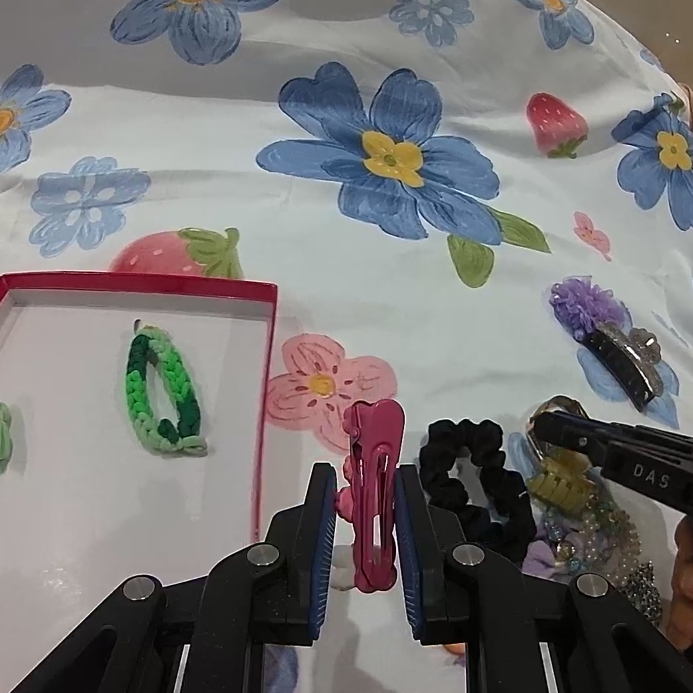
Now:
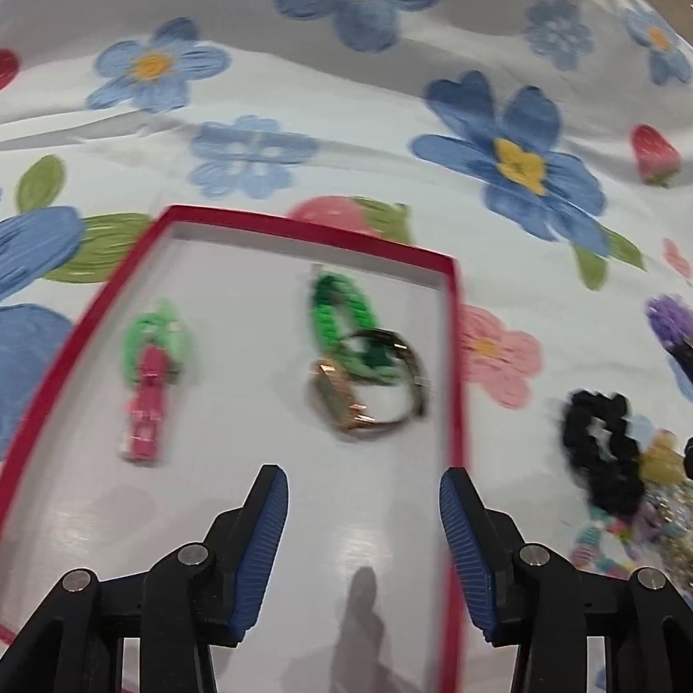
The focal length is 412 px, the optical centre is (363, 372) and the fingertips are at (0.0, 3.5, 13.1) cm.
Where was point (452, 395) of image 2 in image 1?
[257, 453]
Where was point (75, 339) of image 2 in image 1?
out of view
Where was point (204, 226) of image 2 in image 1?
[32, 291]
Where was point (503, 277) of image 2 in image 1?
[347, 293]
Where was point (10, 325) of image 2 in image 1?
out of view
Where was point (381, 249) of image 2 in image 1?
[198, 288]
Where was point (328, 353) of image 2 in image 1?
[136, 421]
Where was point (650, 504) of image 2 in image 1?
[545, 543]
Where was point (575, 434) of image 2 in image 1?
[433, 477]
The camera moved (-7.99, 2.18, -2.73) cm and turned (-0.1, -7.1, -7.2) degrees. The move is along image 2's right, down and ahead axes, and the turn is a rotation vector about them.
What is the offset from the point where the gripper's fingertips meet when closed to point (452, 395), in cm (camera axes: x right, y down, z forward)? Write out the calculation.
In image 1: (257, 453)
Lens distortion: small
With the camera's turn undone = (257, 453) rotated by (0.1, 7.1, 7.2) degrees = (301, 440)
Disparity in x = 301 − 452 = -151 px
Pixels from centre = 301 − 363 = -62 px
Depth = (focal length × move right − pixels from centre × move ahead) / disparity = (412 × (-7.99) − (-62) × (-2.73)) / (-151) = (-3291.88 − 169.26) / (-151) = -3461.14 / (-151) = 22.9 cm
Right of the camera = (x − centre x) × depth / focal length = (452 − 363) × 22.9 / 412 = 4.9 cm
Down from the camera = (y − centre y) × depth / focal length = (395 − 372) × 22.9 / 412 = 1.3 cm
Offset = (right, down, depth) − fingertips = (4.9, 1.3, 22.9) − (0.0, 3.5, 13.1) = (4.9, -2.2, 9.8) cm
Between the fingers? no
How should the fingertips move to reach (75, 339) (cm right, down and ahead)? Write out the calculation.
In image 1: out of view, so can't triangulate
Depth by eye ≈ 18.4 cm
Right of the camera ≈ -15.7 cm
Down from the camera ≈ -1.8 cm
Offset = (right, down, depth) − fingertips = (-15.7, -1.8, 18.4) − (0.0, 3.5, 13.1) = (-15.7, -5.3, 5.3) cm
Between the fingers? no
